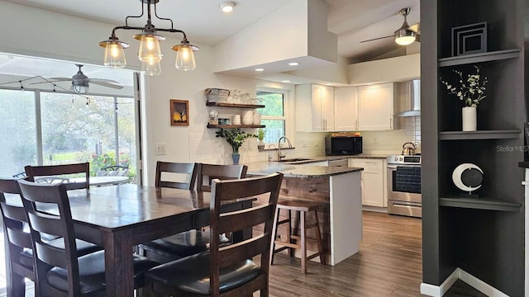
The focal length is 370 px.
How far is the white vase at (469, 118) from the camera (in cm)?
267.0
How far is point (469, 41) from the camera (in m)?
2.654
